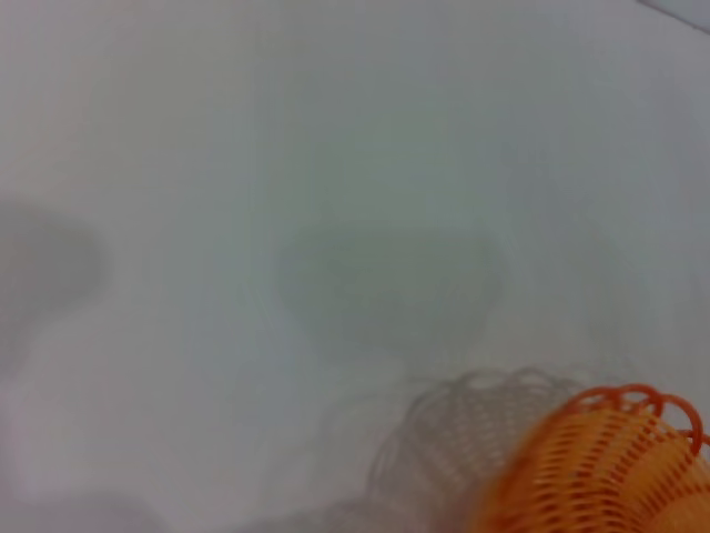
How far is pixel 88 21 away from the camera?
0.23 metres

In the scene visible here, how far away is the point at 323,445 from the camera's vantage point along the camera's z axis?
0.23m

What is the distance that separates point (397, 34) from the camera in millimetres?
311

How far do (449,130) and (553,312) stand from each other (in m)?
0.10

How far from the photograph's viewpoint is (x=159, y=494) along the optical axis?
0.635 ft

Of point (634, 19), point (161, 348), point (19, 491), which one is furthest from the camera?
point (634, 19)

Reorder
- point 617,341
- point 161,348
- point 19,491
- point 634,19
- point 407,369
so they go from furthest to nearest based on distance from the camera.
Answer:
point 634,19, point 617,341, point 407,369, point 161,348, point 19,491

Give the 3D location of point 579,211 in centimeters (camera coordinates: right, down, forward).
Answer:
(12.1, -3.0, 35.5)

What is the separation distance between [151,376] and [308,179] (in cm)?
9.7

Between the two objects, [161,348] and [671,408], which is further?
[671,408]

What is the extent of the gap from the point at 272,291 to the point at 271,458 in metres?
0.06

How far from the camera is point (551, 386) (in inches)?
11.93

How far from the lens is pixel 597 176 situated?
0.37 metres

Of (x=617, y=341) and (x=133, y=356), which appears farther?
(x=617, y=341)

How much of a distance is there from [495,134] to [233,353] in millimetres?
183

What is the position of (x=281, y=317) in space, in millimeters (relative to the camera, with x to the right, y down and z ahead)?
(-23, 16, 234)

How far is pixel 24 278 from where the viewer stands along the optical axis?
19.1 cm

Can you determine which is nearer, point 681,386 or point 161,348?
point 161,348

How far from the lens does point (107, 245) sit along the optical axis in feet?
0.68

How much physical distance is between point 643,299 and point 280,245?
0.727 feet

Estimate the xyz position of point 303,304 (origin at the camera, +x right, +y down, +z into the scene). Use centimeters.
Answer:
(-1.6, 1.3, 24.1)

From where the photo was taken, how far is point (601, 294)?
1.132ft

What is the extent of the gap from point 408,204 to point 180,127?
0.10 m
